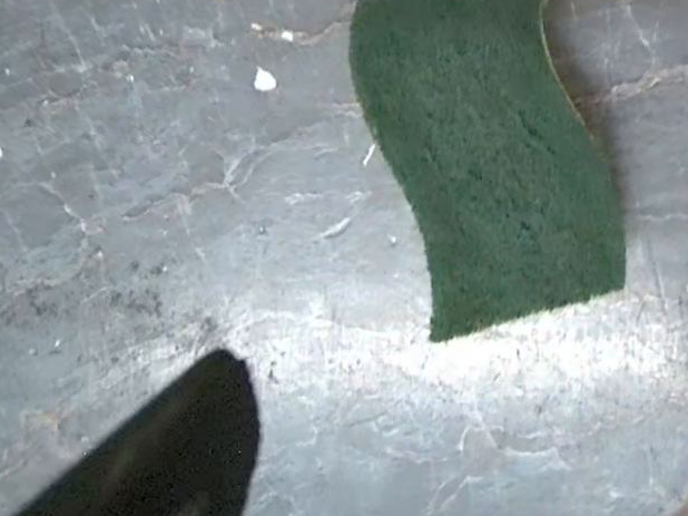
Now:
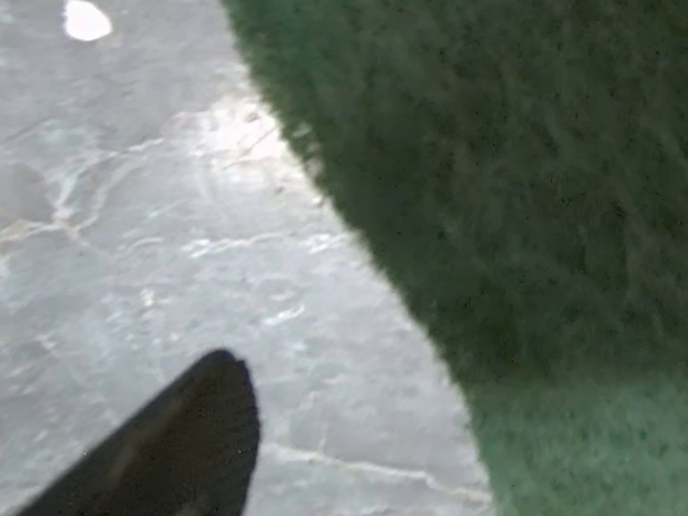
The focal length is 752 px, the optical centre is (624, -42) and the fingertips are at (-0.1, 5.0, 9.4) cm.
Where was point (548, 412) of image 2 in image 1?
[461, 250]
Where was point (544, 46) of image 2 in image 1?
[473, 81]
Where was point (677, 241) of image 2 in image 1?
[519, 165]
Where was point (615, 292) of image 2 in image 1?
[492, 189]
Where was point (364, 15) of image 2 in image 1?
[405, 67]
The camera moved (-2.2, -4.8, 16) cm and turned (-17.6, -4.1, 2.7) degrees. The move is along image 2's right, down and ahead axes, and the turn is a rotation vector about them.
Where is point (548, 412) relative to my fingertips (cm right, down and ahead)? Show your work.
In image 1: (461, 250)
Lens distortion: small
Without the rotation = (461, 250) rotated by (17.6, 4.1, -2.7) degrees = (533, 9)
Disparity in y = 9 − 412 = -403 px
Pixels from centre = 9 − (-42) = 51 px
Depth = (focal length × move down − pixels from centre × move ahead) ÷ disparity = (752 × (-4.8) − 51 × 16) ÷ (-403) = (-3609.6 − 816) ÷ (-403) = -4425.6 ÷ (-403) = 11.0 cm
Right of the camera ≈ -1.1 cm
Down from the camera ≈ 6.2 cm
Offset = (right, down, depth) − fingertips = (-1.1, 6.2, 11.0) − (-0.1, 5.0, 9.4) = (-1.0, 1.2, 1.6) cm
Would closing now pinch that exact spot? maybe
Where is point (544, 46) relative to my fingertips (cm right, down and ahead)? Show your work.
In image 1: (473, 81)
Lens distortion: small, but non-square pixels can throw off triangulation
Estimated depth ≈ 9.5 cm
Right of the camera = (x − centre x) × depth ÷ focal length = (544 − 624) × 9.5 ÷ 752 = -1.0 cm
Down from the camera = (y − centre y) × depth ÷ focal length = (46 − (-42)) × 9.5 ÷ 752 = 1.1 cm
Offset = (right, down, depth) − fingertips = (-1.0, 1.1, 9.5) − (-0.1, 5.0, 9.4) = (-0.9, -3.9, 0.1) cm
Would closing now pinch that exact spot? no
